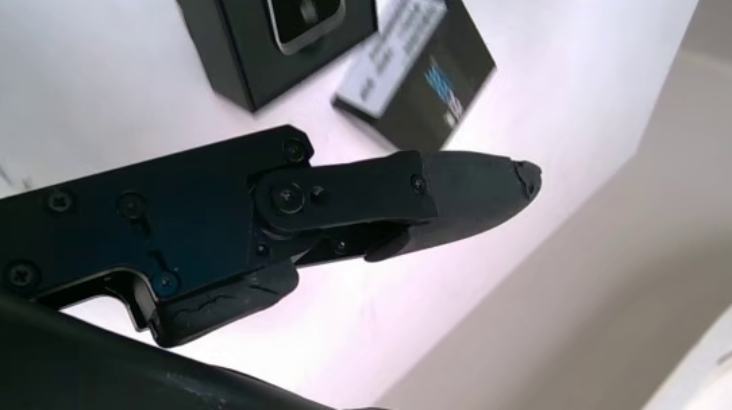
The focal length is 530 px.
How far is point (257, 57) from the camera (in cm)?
23.8
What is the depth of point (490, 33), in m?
0.41
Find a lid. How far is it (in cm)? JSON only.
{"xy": [415, 72], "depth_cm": 32.1}
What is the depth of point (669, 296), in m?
0.65
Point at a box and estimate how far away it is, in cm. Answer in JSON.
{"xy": [285, 11], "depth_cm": 23.4}
